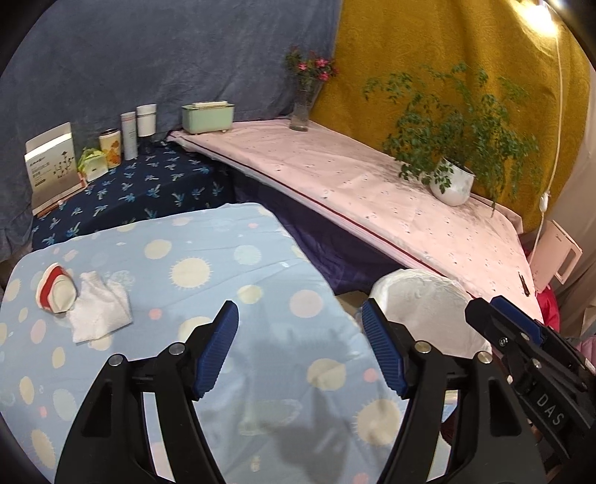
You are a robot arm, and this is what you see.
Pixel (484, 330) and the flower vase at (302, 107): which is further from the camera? the flower vase at (302, 107)
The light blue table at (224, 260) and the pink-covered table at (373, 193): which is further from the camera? the pink-covered table
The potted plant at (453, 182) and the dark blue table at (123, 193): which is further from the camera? the potted plant
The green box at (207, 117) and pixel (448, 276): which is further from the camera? the green box at (207, 117)
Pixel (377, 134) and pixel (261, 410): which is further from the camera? pixel (377, 134)
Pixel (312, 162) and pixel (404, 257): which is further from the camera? pixel (312, 162)
